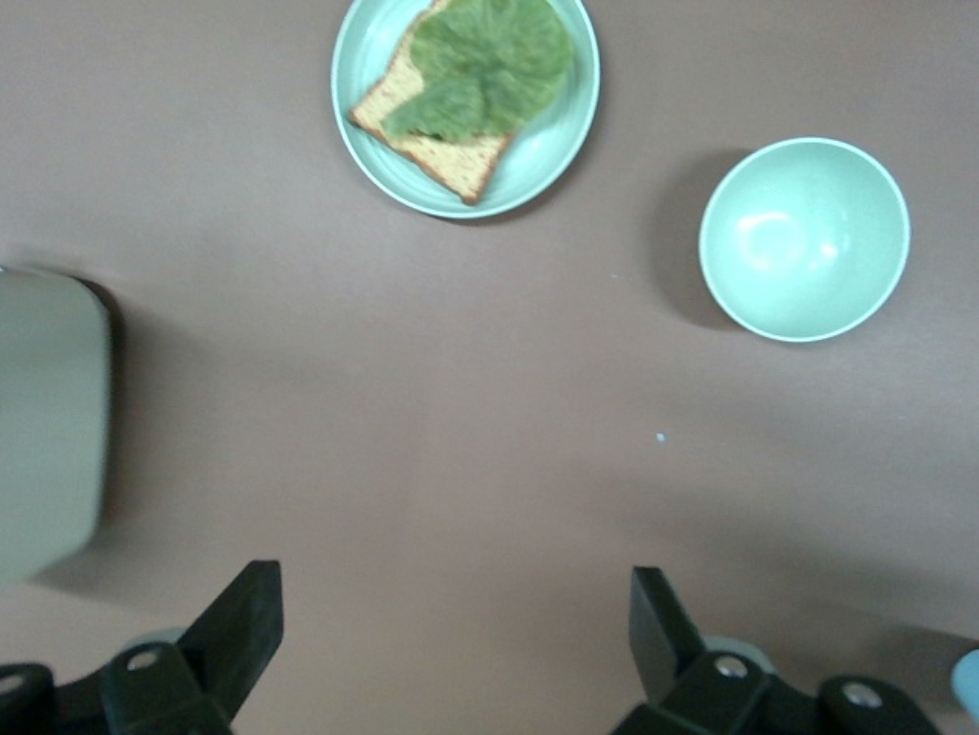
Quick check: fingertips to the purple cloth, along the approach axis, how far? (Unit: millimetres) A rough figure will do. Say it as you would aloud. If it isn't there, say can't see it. can't see it
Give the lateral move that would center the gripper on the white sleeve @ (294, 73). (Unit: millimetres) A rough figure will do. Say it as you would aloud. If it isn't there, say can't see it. can't see it
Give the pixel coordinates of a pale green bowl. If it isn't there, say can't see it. (803, 238)
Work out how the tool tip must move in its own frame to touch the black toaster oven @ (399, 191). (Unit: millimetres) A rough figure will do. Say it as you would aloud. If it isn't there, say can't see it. can't see it
